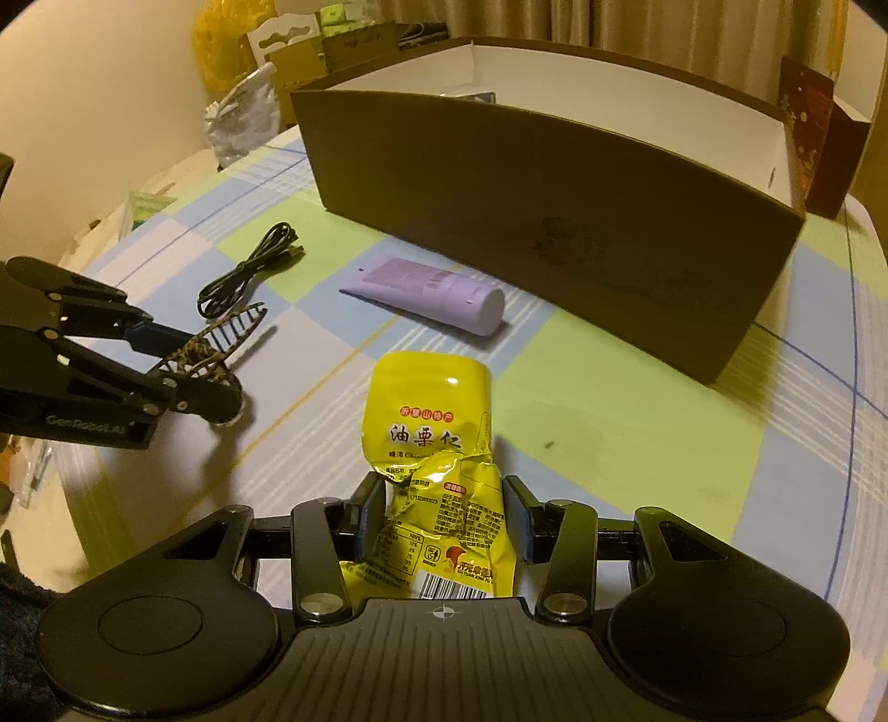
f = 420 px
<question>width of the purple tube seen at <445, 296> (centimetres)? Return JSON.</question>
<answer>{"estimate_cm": 2.9}</answer>
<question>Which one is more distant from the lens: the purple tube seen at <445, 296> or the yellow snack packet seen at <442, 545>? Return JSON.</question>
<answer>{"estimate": "purple tube"}</answer>
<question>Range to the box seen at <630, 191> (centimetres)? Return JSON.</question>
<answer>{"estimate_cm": 15.4}</answer>
